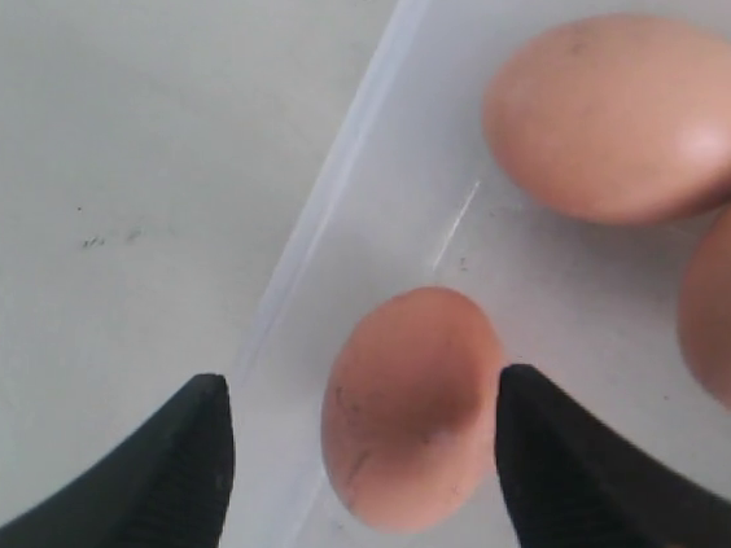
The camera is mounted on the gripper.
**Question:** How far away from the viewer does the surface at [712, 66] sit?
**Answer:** 11.6 cm

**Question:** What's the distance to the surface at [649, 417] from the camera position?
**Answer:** 15.6 cm

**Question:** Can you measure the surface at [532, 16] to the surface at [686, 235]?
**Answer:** 7.2 cm

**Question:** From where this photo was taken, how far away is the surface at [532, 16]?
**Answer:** 17.5 cm

